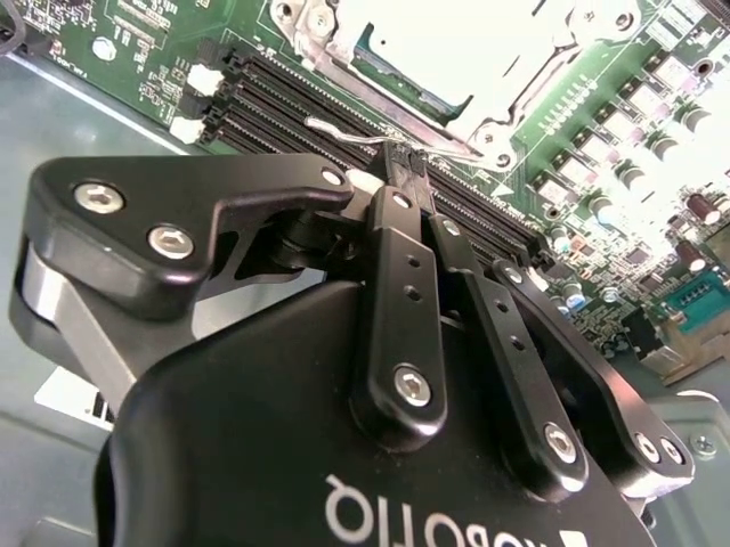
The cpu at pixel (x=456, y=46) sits 14.6cm from the camera.
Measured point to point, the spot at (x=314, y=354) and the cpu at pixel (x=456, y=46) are 11.9cm apart.
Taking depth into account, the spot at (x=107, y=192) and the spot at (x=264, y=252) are 4.8cm apart.
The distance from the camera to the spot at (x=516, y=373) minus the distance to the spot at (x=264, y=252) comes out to -3.4cm.
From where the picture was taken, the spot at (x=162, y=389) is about 5.9cm away.
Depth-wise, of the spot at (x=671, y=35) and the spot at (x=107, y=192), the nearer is the spot at (x=107, y=192).
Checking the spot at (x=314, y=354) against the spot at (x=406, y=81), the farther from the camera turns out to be the spot at (x=406, y=81).
